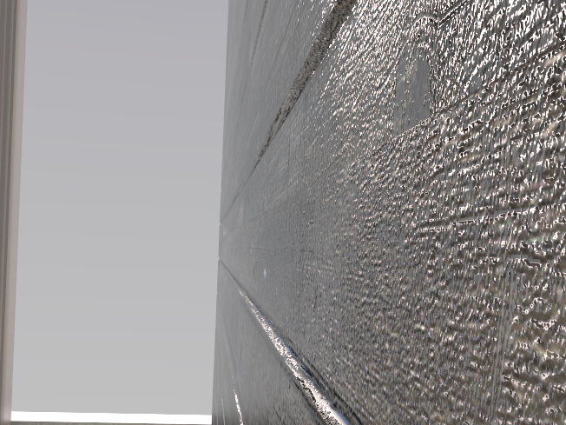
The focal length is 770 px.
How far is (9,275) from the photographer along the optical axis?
3265 mm

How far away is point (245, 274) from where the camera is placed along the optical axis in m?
0.80

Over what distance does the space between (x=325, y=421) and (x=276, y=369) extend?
173 millimetres

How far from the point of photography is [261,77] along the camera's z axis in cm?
66

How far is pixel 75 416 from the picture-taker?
11.2 ft

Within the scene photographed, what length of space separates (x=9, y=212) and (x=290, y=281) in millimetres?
3115

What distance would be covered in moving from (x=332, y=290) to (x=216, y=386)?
196cm

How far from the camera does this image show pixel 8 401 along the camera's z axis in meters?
3.26

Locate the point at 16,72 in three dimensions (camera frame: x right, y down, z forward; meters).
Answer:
(-1.13, -0.59, 3.30)

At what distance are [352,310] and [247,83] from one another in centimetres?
75

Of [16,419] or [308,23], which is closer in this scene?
[308,23]

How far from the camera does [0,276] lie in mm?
3253

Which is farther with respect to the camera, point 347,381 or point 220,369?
point 220,369

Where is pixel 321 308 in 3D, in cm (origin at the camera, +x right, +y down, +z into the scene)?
(1, 3, 26)

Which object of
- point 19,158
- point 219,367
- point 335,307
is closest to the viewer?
point 335,307

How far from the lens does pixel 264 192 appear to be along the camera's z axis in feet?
1.87

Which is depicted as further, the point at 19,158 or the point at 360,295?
the point at 19,158

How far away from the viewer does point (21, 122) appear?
131 inches

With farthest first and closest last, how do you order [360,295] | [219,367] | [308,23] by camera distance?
1. [219,367]
2. [308,23]
3. [360,295]

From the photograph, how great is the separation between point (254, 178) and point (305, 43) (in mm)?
356

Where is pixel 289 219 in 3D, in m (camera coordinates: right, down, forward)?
(0.00, 0.00, 0.38)

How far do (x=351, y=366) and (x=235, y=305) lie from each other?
821 mm

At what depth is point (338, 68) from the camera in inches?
9.9
